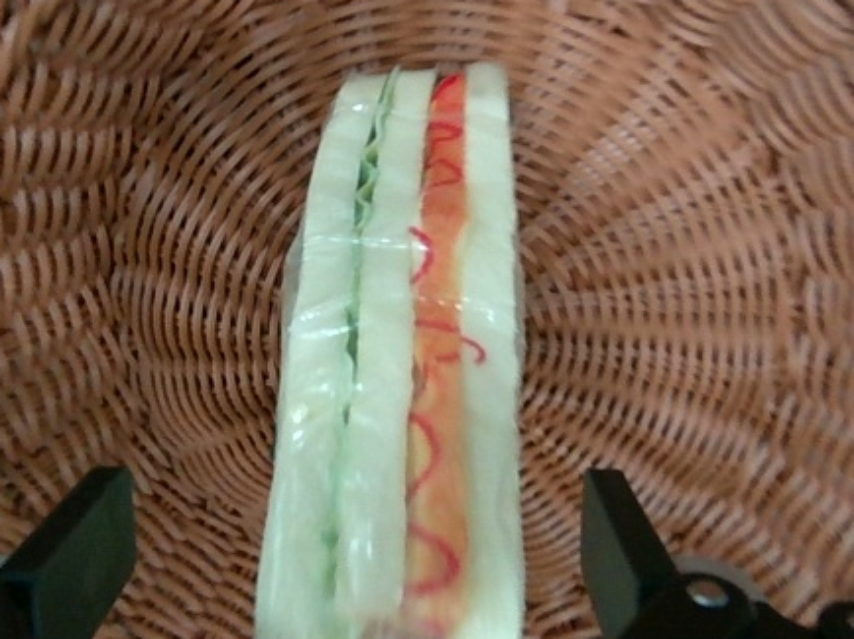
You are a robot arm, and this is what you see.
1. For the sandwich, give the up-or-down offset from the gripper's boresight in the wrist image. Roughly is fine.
Go 2 centimeters up.
